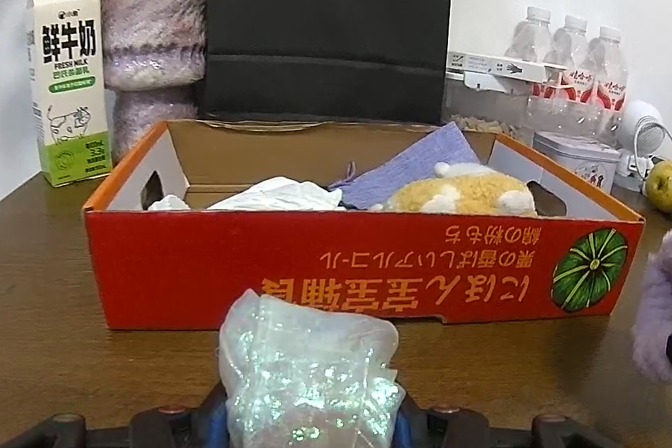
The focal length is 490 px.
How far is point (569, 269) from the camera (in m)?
0.259
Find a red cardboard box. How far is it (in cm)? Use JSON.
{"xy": [365, 274], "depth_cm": 24.6}
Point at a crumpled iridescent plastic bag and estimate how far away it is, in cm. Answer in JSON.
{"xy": [309, 394], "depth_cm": 12.3}
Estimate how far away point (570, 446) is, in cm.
8.5
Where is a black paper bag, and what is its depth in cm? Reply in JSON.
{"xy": [328, 9], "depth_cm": 44.8}
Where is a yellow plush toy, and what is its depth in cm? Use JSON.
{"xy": [462, 194], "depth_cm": 28.5}
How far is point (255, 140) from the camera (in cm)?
42.9
